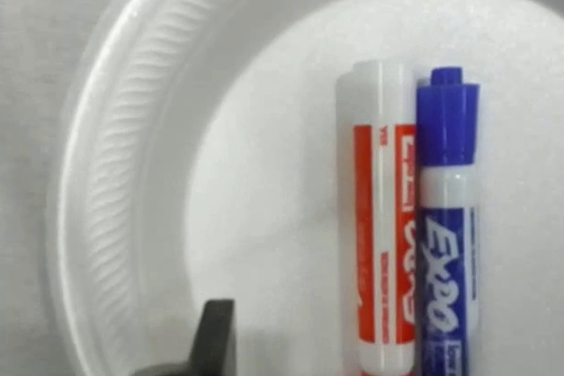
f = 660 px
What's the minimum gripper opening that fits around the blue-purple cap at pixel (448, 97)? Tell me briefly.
Best guess: 17 mm.

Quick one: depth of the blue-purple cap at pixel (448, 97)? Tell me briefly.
About 186 mm.

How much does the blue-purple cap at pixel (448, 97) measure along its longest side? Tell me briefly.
Probably 28 mm.

